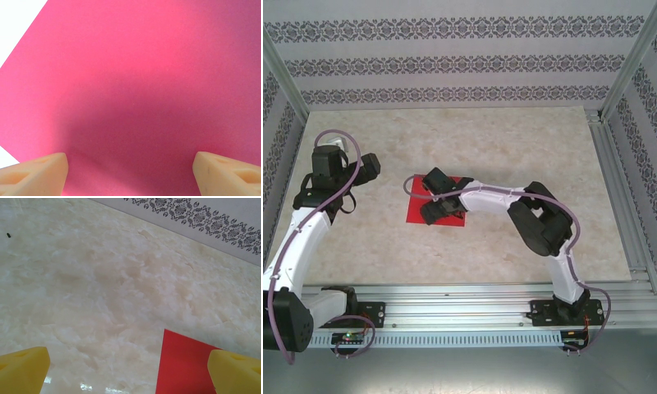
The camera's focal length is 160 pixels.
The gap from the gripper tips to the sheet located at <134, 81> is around 0.046 metres.
